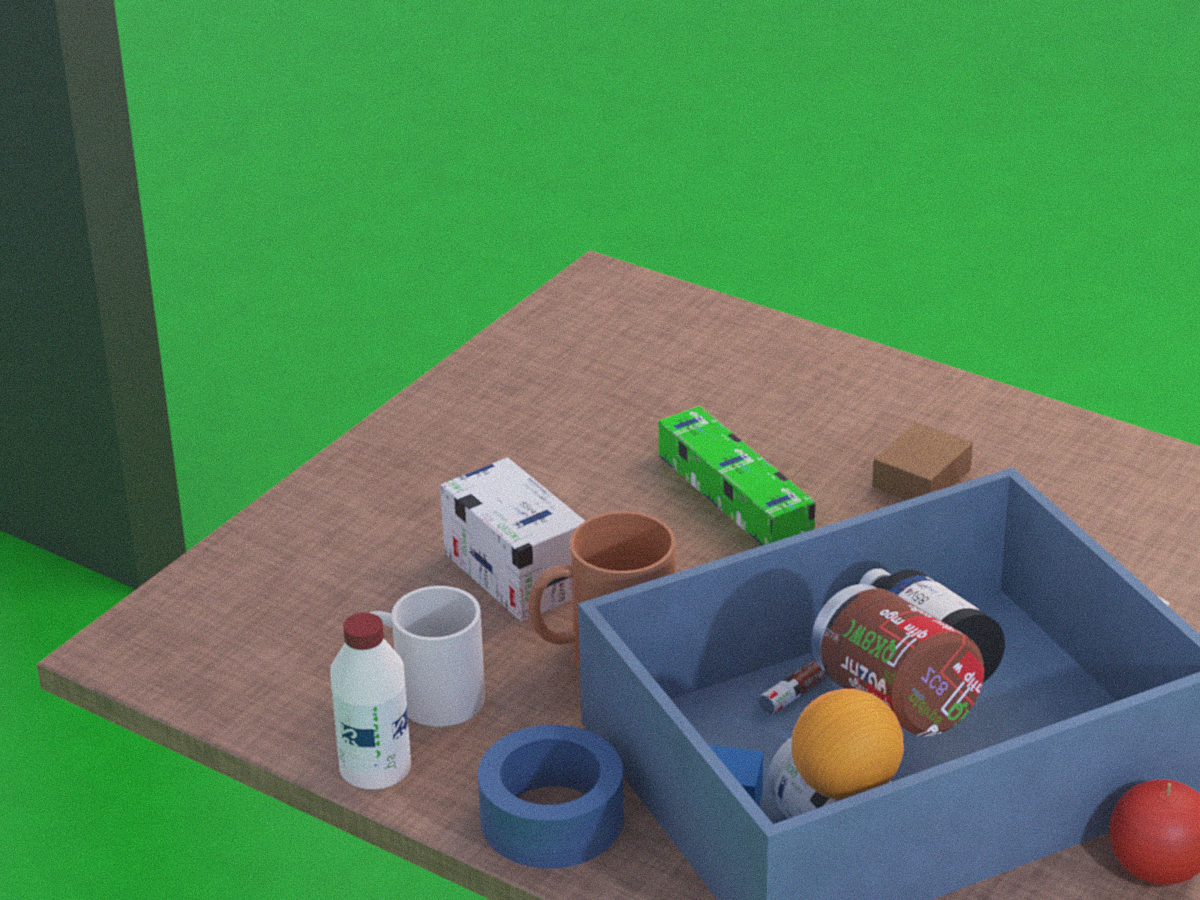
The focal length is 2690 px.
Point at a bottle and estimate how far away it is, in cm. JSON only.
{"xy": [370, 706], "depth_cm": 204.1}
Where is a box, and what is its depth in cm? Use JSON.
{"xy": [921, 462], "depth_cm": 238.9}
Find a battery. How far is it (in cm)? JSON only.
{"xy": [792, 687], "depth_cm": 215.0}
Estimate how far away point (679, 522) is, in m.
2.37
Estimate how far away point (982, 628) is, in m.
2.04
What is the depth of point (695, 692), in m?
2.17
